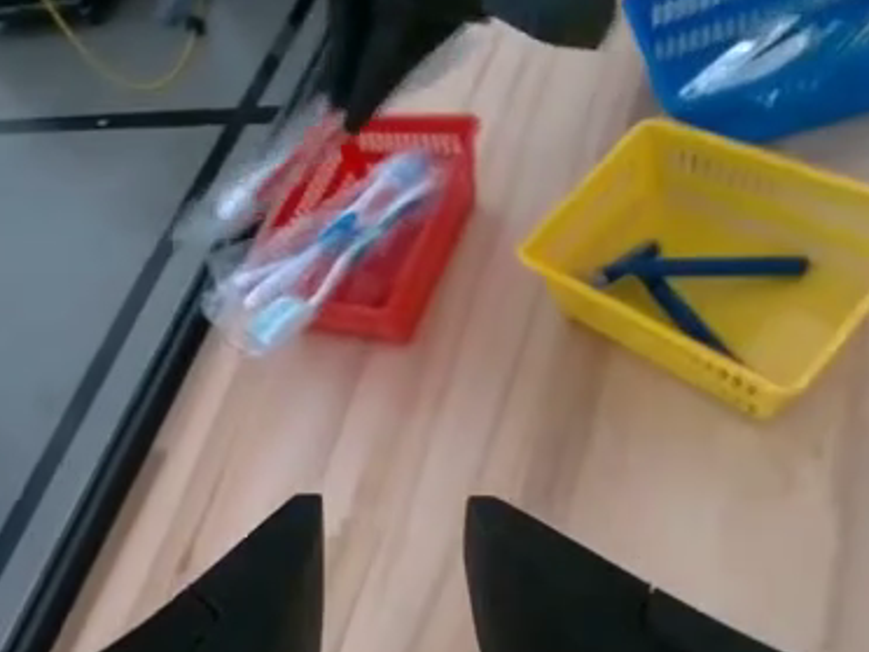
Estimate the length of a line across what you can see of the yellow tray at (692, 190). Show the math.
Real size ≈ 15.0 cm
Edges: (592, 172), (857, 321)
Size in pixels = √((857 - 592)² + (321 - 172)²) = 304 px
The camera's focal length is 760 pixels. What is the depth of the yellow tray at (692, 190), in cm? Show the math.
Depth = focal length · real size / size in pixels = 760 · 15.0 / 304 = 37.5 cm
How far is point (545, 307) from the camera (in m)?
0.44
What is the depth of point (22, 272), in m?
2.18
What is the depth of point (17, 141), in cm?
257.5
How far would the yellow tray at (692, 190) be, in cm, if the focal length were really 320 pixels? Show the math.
Depth = focal length · real size / size in pixels = 320 · 15.0 / 304 = 15.8 cm
